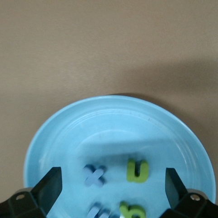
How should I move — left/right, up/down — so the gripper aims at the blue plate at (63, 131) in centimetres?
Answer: Left 5.7 cm / up 3.6 cm
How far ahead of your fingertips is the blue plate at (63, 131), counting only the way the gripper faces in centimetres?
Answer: About 3.4 cm
